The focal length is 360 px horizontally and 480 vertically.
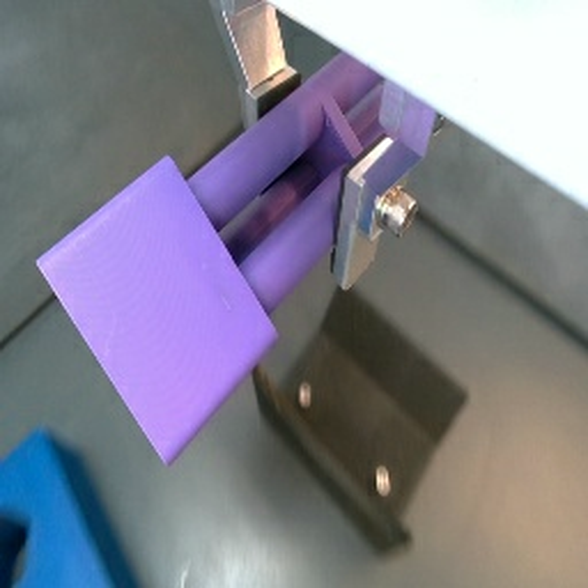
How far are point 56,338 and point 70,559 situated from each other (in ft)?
0.555

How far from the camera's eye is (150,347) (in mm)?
100

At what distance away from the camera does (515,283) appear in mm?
334

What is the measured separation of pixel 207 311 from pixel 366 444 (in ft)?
0.690

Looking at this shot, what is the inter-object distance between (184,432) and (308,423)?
0.651 feet

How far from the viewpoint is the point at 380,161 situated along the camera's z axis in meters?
0.113

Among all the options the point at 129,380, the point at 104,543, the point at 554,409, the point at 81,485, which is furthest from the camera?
the point at 554,409

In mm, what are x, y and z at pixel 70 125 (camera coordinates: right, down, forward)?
(-206, -122, 339)

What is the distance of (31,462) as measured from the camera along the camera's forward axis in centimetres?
23.8

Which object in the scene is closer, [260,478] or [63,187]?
[260,478]

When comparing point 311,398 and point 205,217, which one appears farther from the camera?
point 311,398

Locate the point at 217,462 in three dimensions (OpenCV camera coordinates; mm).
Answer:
(-55, 99, 284)

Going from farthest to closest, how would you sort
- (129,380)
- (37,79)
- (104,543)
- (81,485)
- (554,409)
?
1. (37,79)
2. (554,409)
3. (81,485)
4. (104,543)
5. (129,380)

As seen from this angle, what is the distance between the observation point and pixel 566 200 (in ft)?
1.021

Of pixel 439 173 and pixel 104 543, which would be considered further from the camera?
pixel 439 173

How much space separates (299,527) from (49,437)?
184mm

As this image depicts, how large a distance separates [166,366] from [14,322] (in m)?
0.314

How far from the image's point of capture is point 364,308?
0.296 m

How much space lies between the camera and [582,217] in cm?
30.6

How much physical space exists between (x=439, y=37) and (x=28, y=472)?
0.289 m

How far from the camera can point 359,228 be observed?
0.121 meters

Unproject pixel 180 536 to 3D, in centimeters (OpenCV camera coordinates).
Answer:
(-7.9, 13.3, 26.3)

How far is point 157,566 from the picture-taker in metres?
0.256
